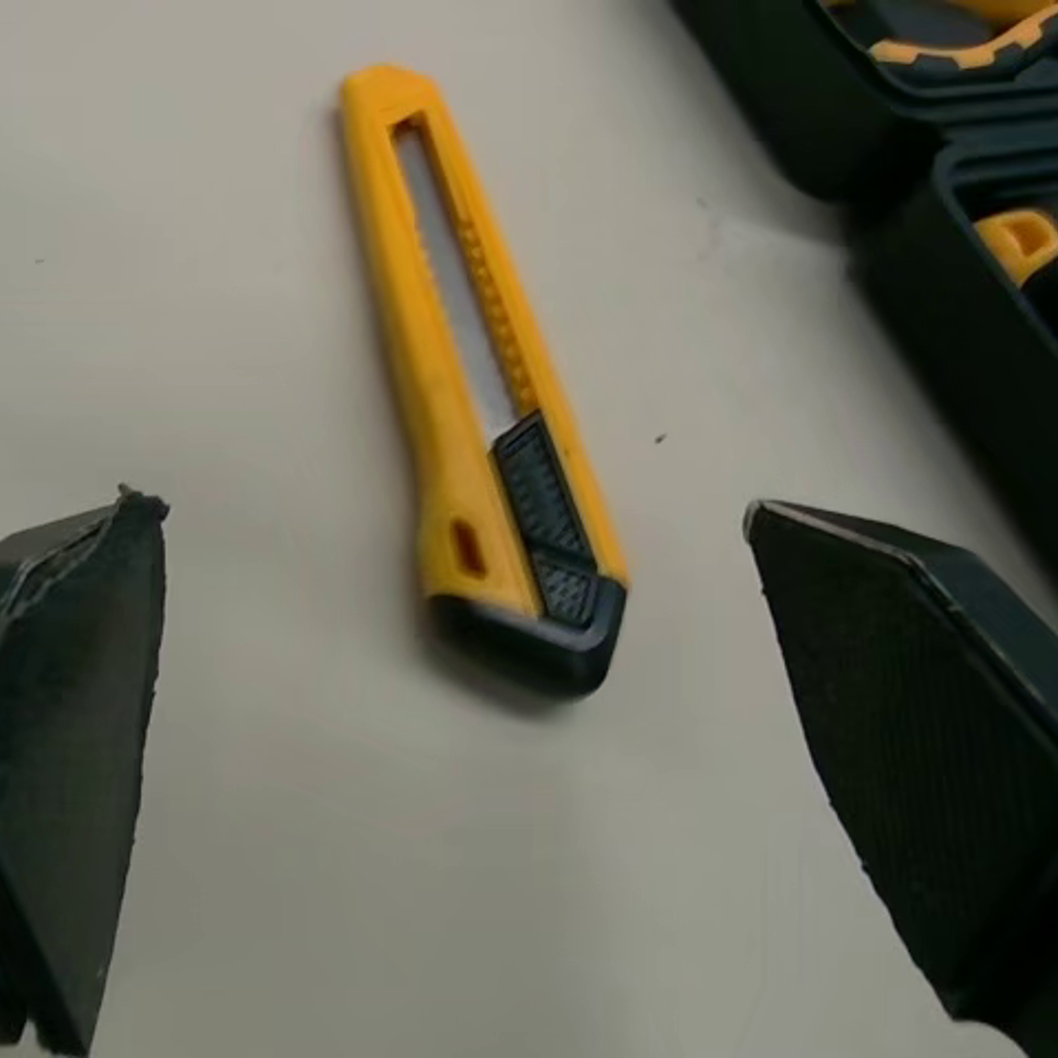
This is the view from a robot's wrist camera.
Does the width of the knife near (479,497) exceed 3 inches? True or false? False.
